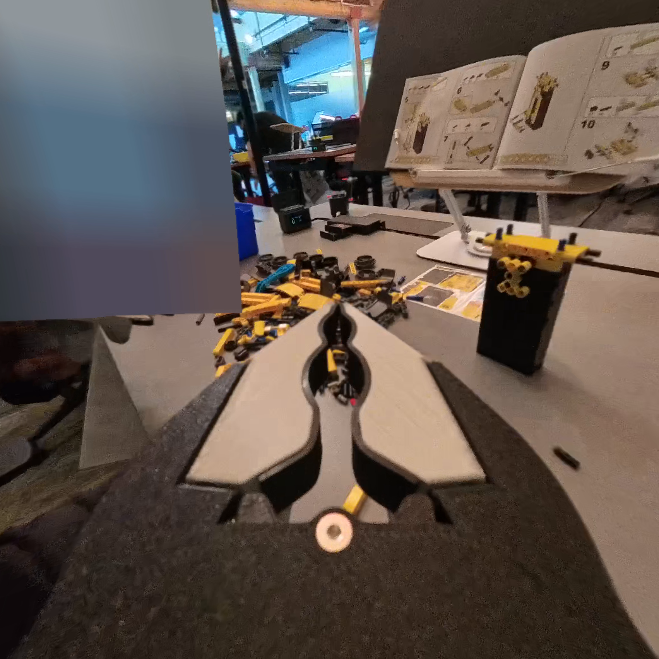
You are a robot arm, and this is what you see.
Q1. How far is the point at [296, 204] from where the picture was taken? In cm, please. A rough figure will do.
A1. ~85 centimetres.

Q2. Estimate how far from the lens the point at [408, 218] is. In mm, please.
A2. ~782 millimetres.

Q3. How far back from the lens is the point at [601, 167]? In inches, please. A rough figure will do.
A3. ~13 inches.

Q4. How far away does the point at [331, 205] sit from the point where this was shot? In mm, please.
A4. ~886 millimetres.

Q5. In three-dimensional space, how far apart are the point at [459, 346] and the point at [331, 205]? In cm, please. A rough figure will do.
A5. ~68 centimetres.

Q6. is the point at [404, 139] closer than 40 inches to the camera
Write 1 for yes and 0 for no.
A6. 1

